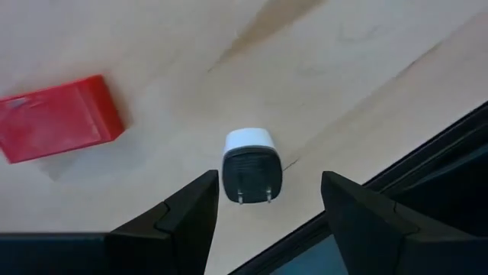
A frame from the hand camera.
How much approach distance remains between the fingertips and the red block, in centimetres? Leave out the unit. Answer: 2.3
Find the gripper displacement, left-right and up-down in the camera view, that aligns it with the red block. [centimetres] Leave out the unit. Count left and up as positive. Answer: 10.6, 2.3
